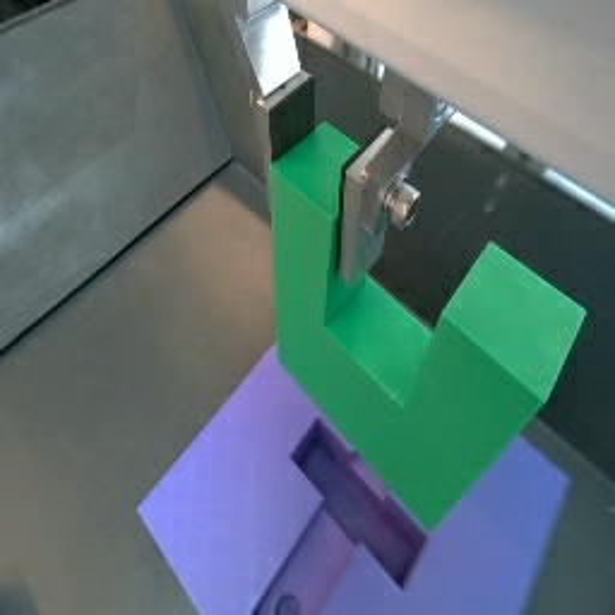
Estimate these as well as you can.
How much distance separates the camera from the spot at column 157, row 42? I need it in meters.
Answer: 0.474 m
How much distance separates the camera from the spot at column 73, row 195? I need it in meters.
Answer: 0.422 m
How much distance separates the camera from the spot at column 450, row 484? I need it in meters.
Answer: 0.142 m
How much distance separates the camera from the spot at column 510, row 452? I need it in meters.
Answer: 0.290 m
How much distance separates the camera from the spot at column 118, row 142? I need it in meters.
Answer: 0.448 m
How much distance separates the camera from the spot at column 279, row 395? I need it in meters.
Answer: 0.312 m
